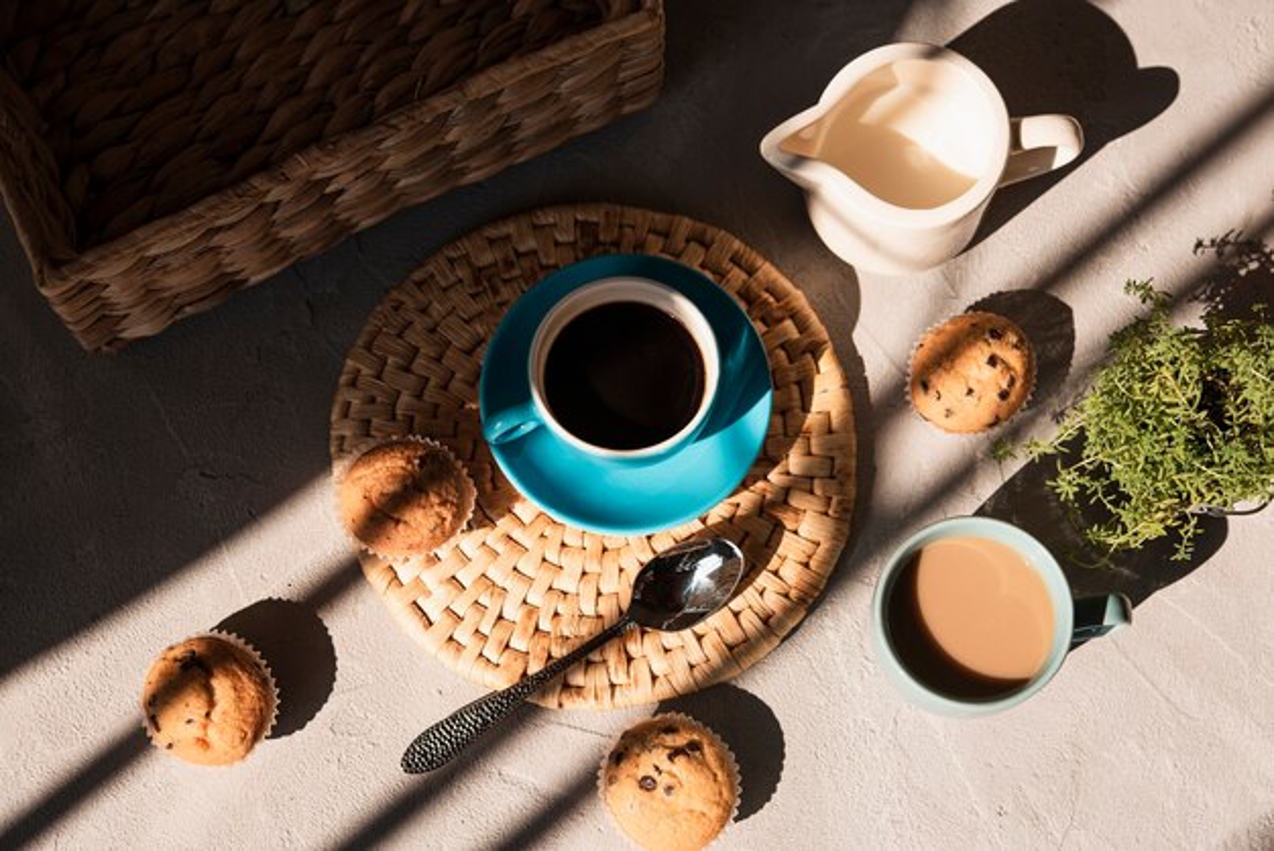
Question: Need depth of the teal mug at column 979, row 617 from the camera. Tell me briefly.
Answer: It's 897 mm away.

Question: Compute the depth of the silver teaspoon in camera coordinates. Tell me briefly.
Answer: 898 mm, roughly.

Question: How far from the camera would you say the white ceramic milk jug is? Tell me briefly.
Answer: Maybe 926 mm.

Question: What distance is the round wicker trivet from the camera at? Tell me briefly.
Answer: Maybe 912 mm.

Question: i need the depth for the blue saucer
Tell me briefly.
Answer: It's about 869 mm away.

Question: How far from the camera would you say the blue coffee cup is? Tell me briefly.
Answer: Maybe 851 mm.

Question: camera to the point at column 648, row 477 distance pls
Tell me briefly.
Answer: Roughly 870 mm.

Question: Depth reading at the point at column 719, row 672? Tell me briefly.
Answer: Roughly 913 mm.

